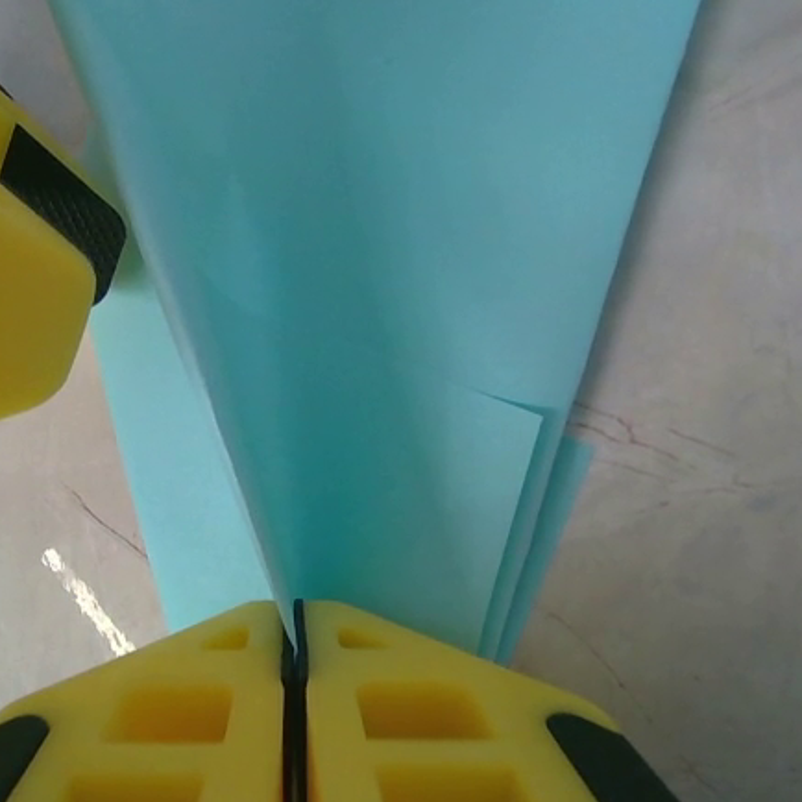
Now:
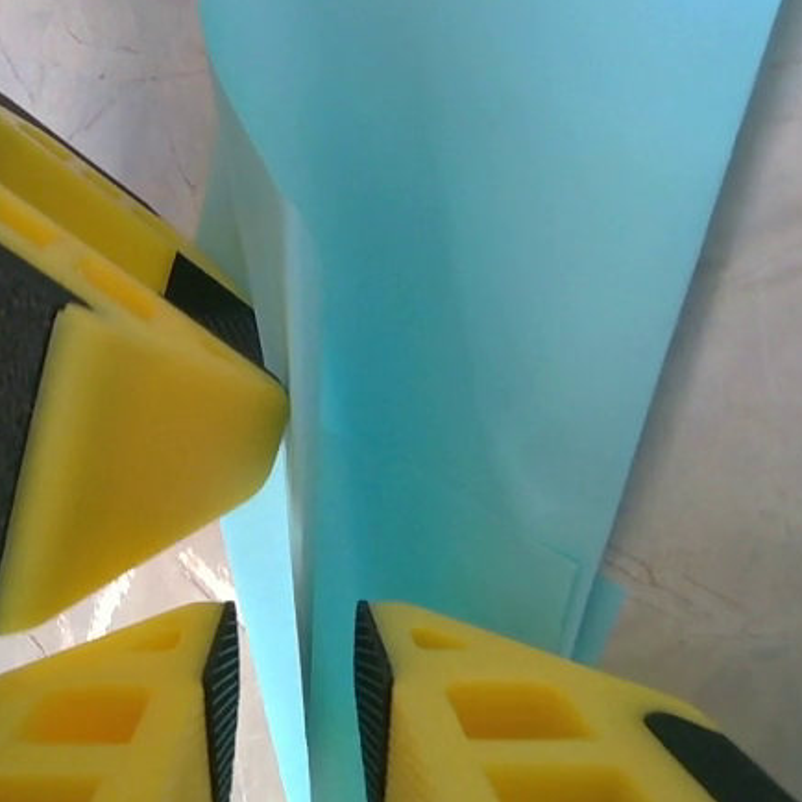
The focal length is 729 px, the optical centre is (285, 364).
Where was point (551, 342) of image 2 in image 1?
[519, 188]
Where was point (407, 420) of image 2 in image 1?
[347, 292]
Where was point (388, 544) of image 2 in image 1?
[320, 434]
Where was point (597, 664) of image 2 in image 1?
[564, 542]
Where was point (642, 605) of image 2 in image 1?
[618, 468]
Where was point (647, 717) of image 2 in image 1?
on the gripper
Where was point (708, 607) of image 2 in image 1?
[694, 460]
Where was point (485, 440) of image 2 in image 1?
[438, 305]
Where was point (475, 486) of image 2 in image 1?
[426, 358]
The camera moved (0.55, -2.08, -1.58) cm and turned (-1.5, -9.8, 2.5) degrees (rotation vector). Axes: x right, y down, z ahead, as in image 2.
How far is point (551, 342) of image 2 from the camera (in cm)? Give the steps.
Match in image 1: (519, 188)
Lens distortion: small
Corrected for the turn = (519, 188) rotated by (1.5, 9.8, -2.5) degrees = (659, 140)
Disparity in y = 140 − 342 = -202 px
Pixels from centre = 140 − 364 = -224 px
Depth = (focal length × move down − pixels from centre × move ahead) / disparity = (729 × (-2.08) − (-224) × (-1.58)) / (-202) = (-1516.32 − 353.92) / (-202) = -1870.24 / (-202) = 9.3 cm
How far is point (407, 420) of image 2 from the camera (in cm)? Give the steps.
Match in image 1: (347, 292)
Lens distortion: small
Corrected for the turn = (347, 292) rotated by (1.5, 9.8, -2.5) degrees = (472, 265)
Disparity in y = 265 − 420 = -155 px
Pixels from centre = 265 − 364 = -99 px
Depth = (focal length × move down − pixels from centre × move ahead) / disparity = (729 × (-2.08) − (-99) × (-1.58)) / (-155) = (-1516.32 − 156.42) / (-155) = -1672.74 / (-155) = 10.8 cm
